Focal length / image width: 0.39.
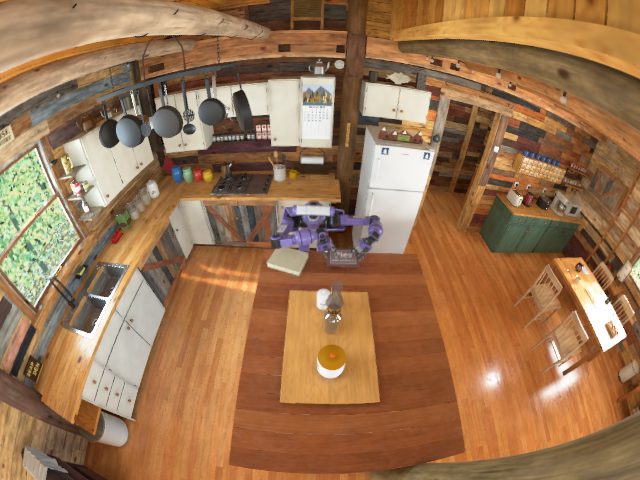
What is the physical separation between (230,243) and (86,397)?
2.617m

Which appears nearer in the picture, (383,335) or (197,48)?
(383,335)

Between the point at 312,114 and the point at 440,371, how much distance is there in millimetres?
2587

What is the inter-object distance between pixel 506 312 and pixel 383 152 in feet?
8.890

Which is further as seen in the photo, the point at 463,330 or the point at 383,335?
the point at 463,330

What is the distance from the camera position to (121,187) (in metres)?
2.026

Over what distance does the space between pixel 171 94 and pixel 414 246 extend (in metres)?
3.882

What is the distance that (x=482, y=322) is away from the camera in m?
2.615

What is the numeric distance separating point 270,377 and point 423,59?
319.3cm

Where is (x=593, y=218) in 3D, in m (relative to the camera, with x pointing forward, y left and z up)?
(2.728, -5.198, 0.409)

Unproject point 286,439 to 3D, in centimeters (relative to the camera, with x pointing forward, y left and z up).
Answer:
(107.3, 18.4, -109.6)

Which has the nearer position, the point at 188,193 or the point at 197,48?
the point at 197,48

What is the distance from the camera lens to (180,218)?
2.926 m

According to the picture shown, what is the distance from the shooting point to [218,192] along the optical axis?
2850 mm

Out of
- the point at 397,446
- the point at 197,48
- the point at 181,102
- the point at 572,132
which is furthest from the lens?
the point at 572,132

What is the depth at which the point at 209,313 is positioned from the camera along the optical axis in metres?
2.663

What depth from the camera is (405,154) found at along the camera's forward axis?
226.3 cm

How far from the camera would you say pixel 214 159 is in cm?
312.6

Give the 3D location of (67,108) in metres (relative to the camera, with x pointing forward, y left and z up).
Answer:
(1.259, 2.366, 1.232)

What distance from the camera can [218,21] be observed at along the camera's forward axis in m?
0.871

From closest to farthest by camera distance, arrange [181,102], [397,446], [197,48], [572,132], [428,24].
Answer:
[397,446]
[428,24]
[197,48]
[181,102]
[572,132]

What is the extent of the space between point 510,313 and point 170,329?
14.329ft

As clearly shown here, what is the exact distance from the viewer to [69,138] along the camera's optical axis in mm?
1394
